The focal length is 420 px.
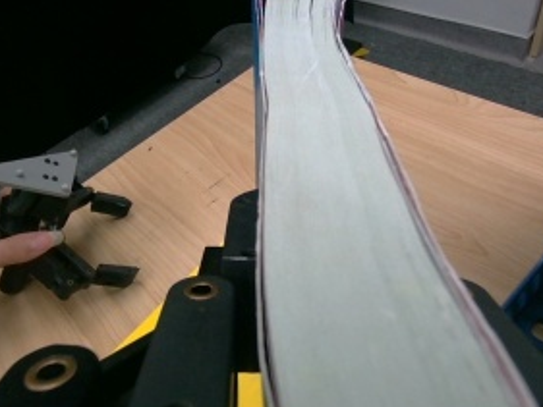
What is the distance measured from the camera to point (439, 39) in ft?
5.214

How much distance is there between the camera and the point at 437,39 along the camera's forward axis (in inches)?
62.65

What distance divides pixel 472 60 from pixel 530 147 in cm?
121.8

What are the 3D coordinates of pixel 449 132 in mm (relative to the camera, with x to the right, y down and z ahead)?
(193, -78, 456)

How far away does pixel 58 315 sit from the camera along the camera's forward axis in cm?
40.4

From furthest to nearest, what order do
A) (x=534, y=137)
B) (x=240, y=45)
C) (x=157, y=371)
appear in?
(x=240, y=45) > (x=534, y=137) > (x=157, y=371)

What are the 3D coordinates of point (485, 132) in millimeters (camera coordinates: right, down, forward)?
(227, -76, 445)

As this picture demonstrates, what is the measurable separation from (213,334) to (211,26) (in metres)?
1.748

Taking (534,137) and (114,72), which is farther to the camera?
(114,72)

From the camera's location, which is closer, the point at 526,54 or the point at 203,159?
the point at 203,159

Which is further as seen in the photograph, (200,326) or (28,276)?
(28,276)

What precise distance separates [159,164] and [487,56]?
4.523 feet

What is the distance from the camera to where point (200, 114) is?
57.3 cm

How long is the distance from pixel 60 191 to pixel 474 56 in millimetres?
1531

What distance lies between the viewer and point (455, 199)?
398mm

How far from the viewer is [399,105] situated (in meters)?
0.503

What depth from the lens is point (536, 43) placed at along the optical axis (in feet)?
4.517

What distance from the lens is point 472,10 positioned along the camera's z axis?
145.8cm

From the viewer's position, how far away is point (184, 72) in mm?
1810

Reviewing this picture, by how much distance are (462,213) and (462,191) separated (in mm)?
26

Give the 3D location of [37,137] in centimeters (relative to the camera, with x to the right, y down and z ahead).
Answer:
(-77.2, -21.7, 136.2)

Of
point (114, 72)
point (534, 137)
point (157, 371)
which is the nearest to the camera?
point (157, 371)

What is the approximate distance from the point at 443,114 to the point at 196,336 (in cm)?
47.7
